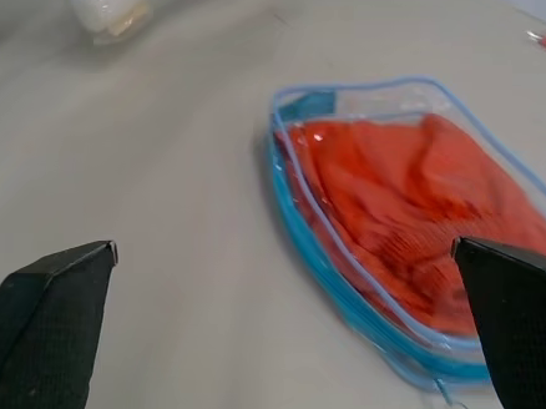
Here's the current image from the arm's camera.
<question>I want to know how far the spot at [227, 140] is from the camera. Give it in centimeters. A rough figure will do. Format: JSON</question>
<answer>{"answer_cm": 40}</answer>
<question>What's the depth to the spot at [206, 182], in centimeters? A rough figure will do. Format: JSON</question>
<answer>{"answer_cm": 35}</answer>
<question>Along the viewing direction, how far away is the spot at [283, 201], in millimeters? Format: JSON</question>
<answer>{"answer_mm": 318}</answer>
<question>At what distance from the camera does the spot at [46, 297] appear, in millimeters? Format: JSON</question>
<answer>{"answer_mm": 69}</answer>
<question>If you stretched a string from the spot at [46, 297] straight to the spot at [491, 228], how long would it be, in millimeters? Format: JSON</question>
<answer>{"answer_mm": 288}</answer>
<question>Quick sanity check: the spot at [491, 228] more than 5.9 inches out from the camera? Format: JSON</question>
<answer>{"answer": true}</answer>
